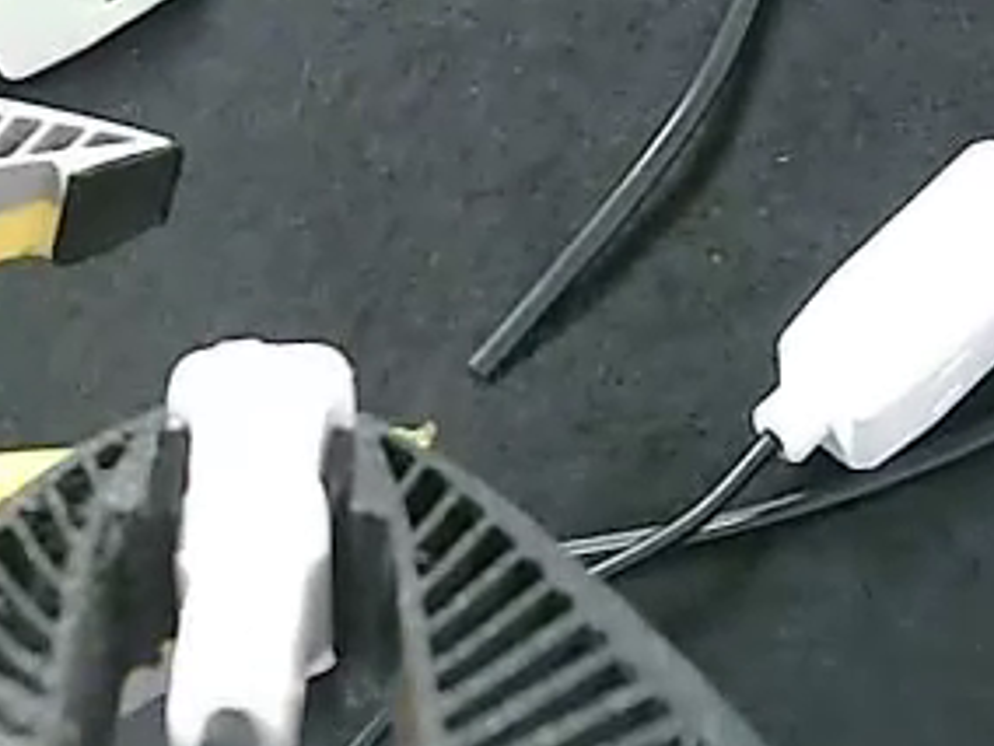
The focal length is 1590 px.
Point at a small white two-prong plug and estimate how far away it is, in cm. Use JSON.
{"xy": [246, 579], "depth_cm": 11.4}
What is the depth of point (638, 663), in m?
0.096
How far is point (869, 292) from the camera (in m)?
0.235
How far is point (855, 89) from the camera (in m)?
0.273
